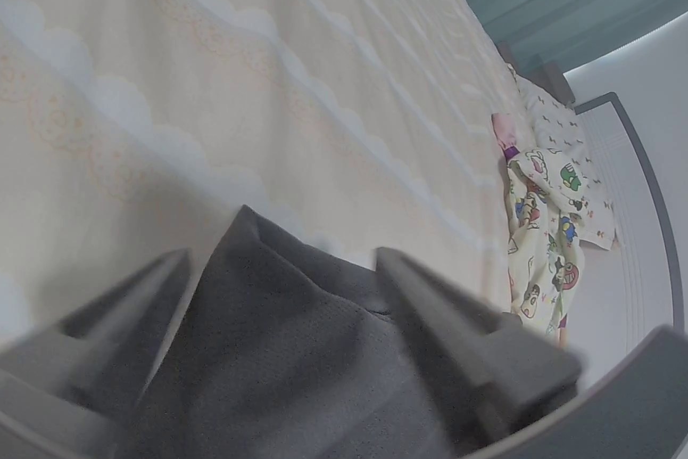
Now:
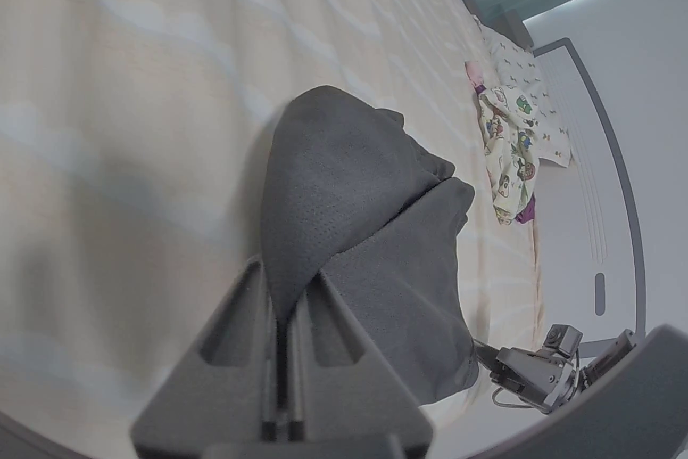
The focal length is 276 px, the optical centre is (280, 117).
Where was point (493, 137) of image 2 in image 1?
[524, 226]
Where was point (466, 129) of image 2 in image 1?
[480, 218]
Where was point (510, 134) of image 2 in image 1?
[548, 221]
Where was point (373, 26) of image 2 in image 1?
[260, 16]
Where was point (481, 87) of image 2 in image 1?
[512, 149]
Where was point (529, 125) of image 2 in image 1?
[575, 207]
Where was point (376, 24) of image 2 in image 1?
[277, 16]
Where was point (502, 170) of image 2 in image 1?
[531, 277]
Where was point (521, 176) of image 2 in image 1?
[557, 284]
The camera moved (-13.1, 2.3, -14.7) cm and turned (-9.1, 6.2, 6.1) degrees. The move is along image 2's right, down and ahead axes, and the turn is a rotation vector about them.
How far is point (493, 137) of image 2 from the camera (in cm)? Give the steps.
Match in image 1: (524, 226)
Lens distortion: too large to triangulate
Depth by eye ~ 49.3 cm
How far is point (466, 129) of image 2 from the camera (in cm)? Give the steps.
Match in image 1: (480, 218)
Lens distortion: too large to triangulate
Depth by eye ~ 43.7 cm
